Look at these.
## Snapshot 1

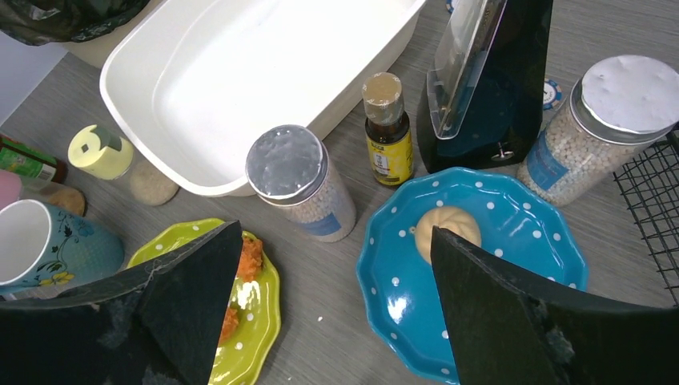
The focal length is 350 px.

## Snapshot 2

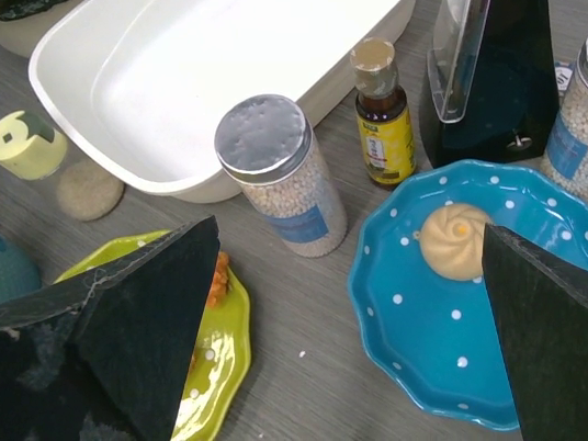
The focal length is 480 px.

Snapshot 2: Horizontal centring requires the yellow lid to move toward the right.
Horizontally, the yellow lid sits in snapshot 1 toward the left.
